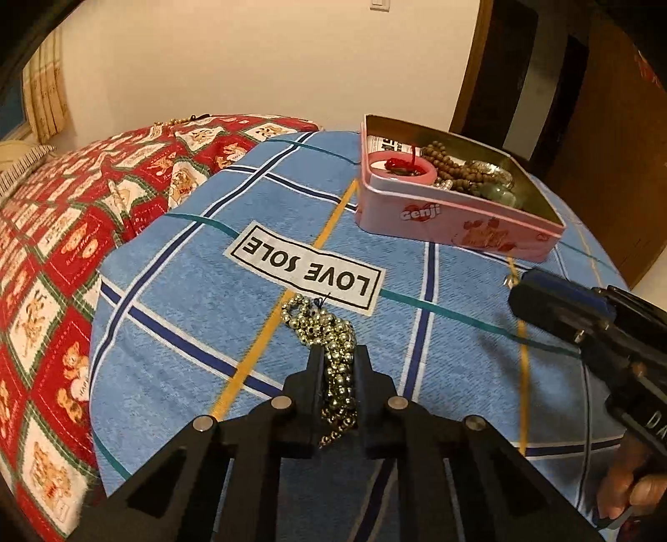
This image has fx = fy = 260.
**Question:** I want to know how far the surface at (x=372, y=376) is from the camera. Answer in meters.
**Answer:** 0.095

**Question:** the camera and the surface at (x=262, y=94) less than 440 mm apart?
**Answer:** No

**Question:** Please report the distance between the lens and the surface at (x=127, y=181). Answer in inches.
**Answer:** 8.4

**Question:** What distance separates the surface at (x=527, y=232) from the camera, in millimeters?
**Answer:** 170

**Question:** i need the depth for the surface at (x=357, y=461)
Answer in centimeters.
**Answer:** 9.4

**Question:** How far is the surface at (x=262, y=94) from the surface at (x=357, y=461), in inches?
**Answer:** 58.6

